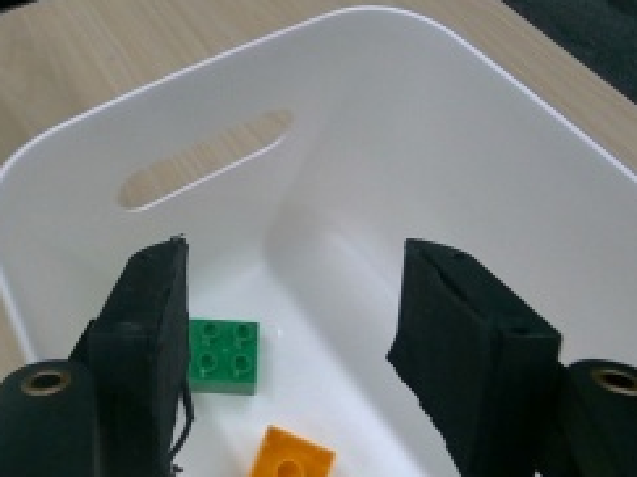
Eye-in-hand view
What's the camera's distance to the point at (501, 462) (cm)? 7.5 centimetres
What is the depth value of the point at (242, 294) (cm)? 31.0 centimetres
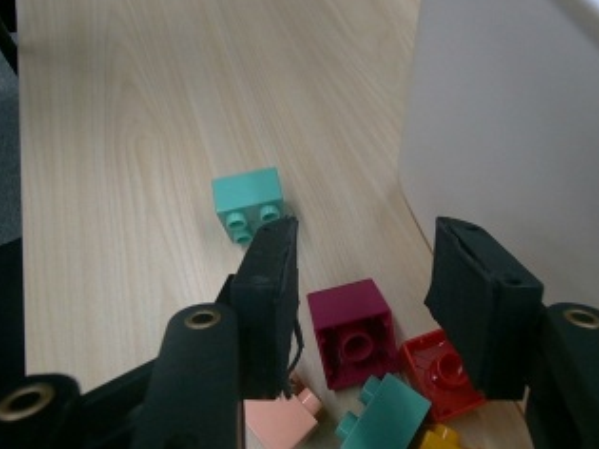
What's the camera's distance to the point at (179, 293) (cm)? 20.9 centimetres
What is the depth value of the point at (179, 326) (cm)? 6.9 centimetres
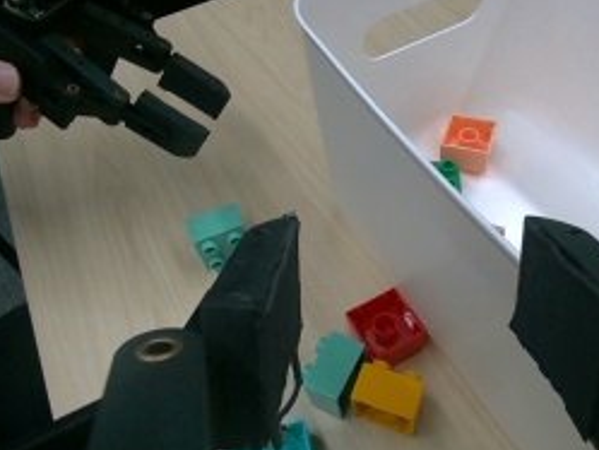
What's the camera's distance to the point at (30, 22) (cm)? 26.2 centimetres
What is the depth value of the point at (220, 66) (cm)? 46.4 centimetres
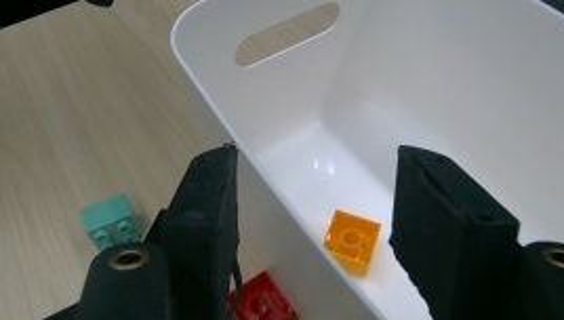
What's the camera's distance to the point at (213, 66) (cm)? 27.9 centimetres
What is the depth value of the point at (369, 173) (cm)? 35.2 centimetres
